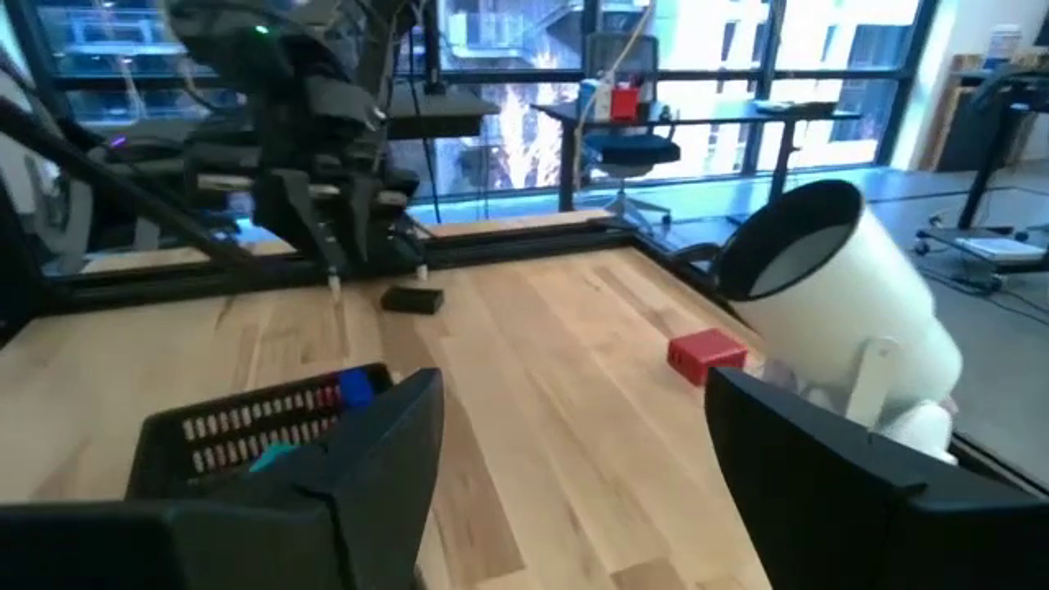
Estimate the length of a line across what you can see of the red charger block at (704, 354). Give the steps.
Physical span: about 5.9 cm
Endpoints: (674, 368), (734, 341)
Apparent span = sqrt((734 - 674)^2 + (368 - 341)^2) = 66 px
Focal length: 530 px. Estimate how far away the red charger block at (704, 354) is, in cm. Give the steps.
Depth = focal length * physical span / apparent span = 530 * 5.9 / 66 = 47.4 cm
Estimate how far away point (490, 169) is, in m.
3.547
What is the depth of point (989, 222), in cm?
321.9
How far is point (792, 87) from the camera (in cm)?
402.4
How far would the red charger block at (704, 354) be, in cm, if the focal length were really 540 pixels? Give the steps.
Depth = focal length * physical span / apparent span = 540 * 5.9 / 66 = 48.3 cm
